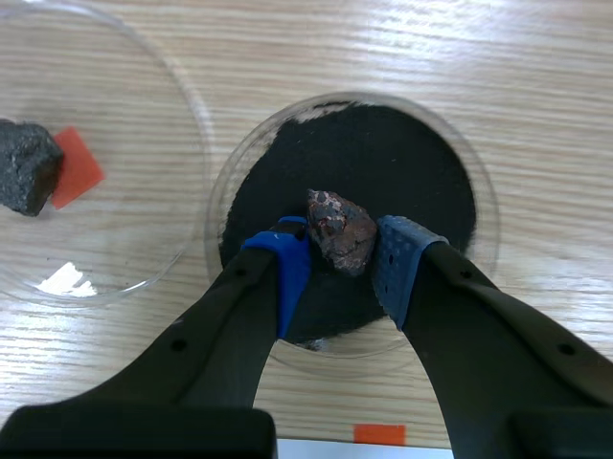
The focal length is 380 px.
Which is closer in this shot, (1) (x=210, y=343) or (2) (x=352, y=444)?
(1) (x=210, y=343)

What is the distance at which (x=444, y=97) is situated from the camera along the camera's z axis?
118 mm

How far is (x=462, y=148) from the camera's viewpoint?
121mm

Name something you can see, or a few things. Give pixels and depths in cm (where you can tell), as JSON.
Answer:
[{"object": "dark rock", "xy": [28, 167], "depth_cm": 10.5}, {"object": "iron filings", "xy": [383, 158], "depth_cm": 12.1}, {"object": "clear dish", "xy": [217, 215]}, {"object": "counter", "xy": [402, 47], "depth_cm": 11.5}, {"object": "mineral", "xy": [342, 229], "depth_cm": 13.2}]

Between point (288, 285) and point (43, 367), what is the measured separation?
0.10 metres

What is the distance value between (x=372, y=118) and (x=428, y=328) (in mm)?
67

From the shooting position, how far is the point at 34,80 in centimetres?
11.7

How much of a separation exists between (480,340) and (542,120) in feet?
0.26

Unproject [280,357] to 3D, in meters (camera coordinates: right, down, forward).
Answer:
(-0.011, 0.044, 0.137)

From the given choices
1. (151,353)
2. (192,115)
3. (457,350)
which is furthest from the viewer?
(192,115)

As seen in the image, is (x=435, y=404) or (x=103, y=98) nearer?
(x=103, y=98)

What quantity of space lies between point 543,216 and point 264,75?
10.3 centimetres

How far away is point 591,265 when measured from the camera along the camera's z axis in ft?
0.43

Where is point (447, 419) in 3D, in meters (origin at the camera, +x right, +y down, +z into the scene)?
(0.039, 0.052, 0.106)

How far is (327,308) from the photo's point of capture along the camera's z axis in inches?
5.09

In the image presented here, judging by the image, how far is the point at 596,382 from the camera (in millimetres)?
64

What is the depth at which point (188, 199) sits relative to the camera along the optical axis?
0.409 feet

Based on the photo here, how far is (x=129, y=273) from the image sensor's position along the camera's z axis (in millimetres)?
130
